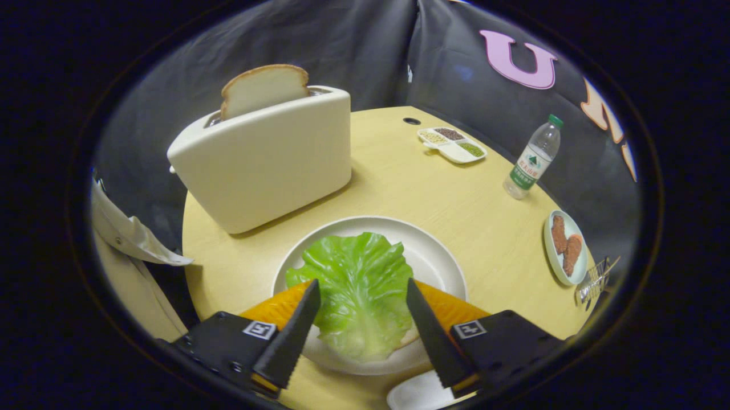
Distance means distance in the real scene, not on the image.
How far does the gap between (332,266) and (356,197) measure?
15.2 centimetres

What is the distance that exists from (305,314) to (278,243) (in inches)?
5.95

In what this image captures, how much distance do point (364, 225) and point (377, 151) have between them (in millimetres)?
215

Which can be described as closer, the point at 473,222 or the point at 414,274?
the point at 414,274

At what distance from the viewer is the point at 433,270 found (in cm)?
19.9

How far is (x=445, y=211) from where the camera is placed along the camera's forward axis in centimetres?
27.5

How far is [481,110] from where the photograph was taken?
18.20 inches

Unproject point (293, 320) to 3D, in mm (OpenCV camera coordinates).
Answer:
(-42, 67, 78)

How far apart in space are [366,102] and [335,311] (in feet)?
2.609

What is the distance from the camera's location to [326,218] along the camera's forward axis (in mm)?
251

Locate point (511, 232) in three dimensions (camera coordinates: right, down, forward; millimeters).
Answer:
(246, 39, 256)

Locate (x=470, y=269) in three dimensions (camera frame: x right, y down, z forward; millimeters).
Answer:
(134, 89, 216)

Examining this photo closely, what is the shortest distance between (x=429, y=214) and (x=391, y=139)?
23.3 centimetres

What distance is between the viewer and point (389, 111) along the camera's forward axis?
52.1cm

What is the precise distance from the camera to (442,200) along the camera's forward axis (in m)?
0.288

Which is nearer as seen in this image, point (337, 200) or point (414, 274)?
point (414, 274)

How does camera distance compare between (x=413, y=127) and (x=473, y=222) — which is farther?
(x=413, y=127)

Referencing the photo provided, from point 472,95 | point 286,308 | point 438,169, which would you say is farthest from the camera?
point 472,95

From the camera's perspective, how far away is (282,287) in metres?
0.164

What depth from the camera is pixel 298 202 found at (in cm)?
23.4

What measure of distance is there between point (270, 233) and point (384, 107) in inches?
29.05

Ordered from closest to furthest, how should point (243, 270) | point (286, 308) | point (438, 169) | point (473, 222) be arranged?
point (286, 308) → point (243, 270) → point (473, 222) → point (438, 169)

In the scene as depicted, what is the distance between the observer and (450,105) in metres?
0.540
